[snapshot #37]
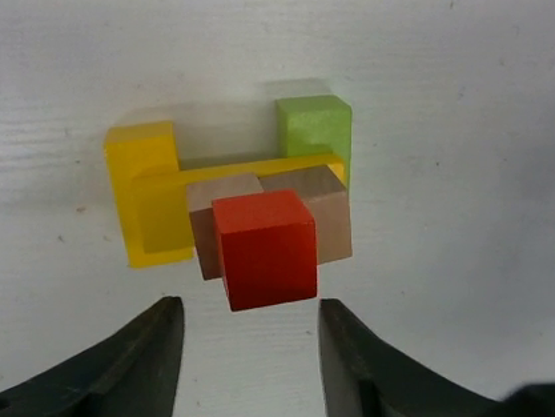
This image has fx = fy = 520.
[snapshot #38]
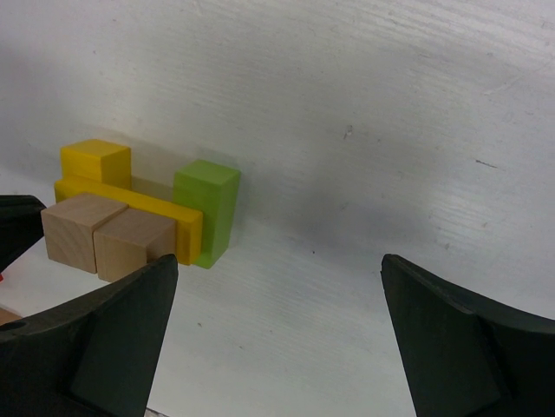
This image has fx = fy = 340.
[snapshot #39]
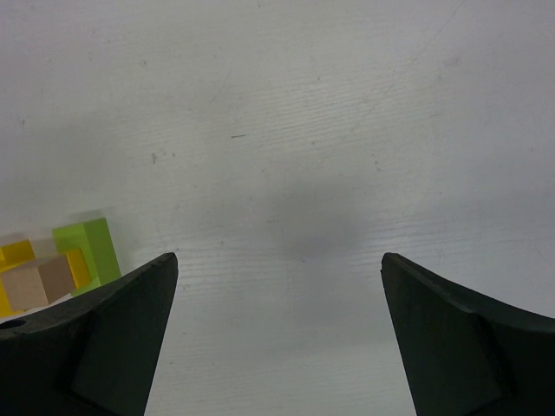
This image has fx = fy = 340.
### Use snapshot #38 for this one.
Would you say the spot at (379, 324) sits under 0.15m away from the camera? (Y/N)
N

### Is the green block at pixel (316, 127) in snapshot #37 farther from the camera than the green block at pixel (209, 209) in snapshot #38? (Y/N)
Y

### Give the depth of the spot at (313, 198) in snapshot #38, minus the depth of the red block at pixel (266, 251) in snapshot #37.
0.032m

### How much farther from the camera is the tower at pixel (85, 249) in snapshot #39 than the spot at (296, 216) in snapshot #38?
0.048m

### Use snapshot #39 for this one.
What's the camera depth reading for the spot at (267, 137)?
0.230m

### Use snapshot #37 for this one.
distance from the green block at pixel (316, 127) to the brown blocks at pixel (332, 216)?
0.042m

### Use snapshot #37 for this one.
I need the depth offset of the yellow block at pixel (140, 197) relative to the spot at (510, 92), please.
-0.062m

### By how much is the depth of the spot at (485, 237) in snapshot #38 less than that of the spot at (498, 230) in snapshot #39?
0.066m

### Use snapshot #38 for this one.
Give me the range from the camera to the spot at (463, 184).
0.154m

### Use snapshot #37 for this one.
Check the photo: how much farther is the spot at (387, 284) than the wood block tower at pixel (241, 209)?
0.116m

